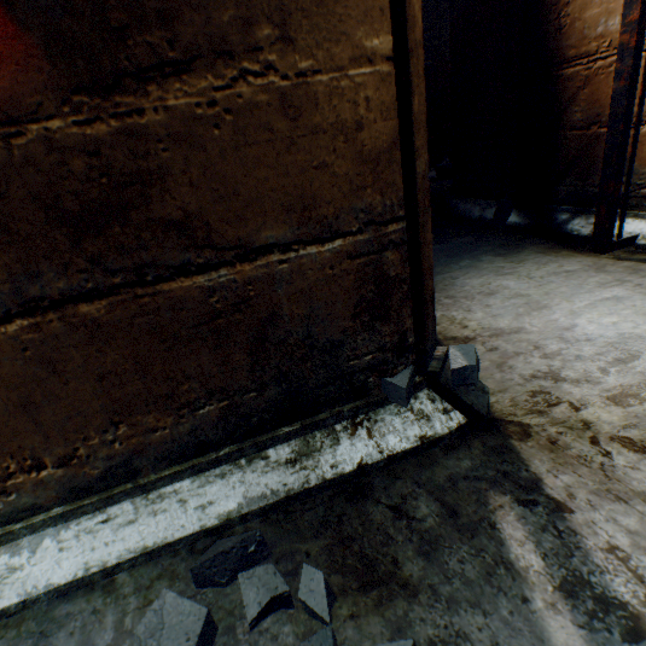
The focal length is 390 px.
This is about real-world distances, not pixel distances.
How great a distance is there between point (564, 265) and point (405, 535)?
188 cm

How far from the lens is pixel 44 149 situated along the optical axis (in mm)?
648

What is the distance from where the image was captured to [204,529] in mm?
915

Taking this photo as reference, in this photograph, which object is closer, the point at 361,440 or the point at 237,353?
the point at 237,353

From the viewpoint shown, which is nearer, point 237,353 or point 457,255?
point 237,353

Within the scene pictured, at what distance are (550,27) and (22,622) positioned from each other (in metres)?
3.49

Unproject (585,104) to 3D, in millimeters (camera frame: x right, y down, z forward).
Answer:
(1481, -1236, 2328)

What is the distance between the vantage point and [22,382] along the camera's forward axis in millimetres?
752

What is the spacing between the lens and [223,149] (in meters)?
0.75

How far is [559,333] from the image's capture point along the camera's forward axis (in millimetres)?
1534

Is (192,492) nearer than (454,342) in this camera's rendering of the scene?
Yes

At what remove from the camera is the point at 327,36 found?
0.75 metres

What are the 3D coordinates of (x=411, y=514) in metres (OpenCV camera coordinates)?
(0.21, 0.45, 0.91)

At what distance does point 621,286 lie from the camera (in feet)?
5.95

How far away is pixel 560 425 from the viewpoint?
110cm

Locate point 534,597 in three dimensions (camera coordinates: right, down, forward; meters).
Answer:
(0.39, 0.51, 0.71)

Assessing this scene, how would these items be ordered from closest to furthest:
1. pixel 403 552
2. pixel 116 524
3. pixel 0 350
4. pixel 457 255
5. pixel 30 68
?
1. pixel 30 68
2. pixel 0 350
3. pixel 403 552
4. pixel 116 524
5. pixel 457 255

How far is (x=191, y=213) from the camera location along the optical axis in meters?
0.76

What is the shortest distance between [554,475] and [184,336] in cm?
94

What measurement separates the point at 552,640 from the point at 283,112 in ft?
3.46

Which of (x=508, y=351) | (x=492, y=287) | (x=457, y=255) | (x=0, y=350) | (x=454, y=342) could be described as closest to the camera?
(x=0, y=350)

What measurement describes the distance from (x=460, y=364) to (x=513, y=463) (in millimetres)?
280

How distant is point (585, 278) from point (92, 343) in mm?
2128
